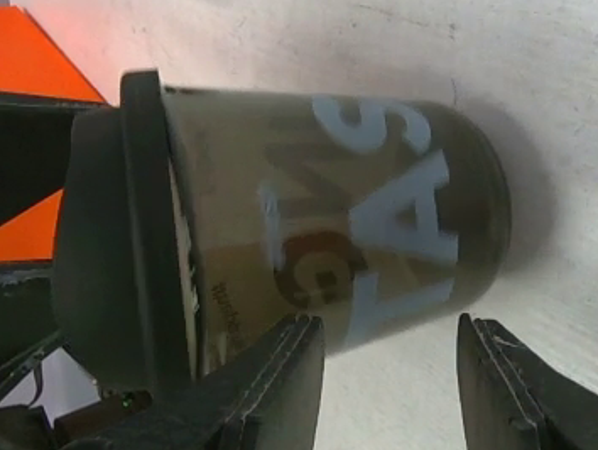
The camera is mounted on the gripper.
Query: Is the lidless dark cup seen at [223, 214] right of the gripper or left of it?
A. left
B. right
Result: A
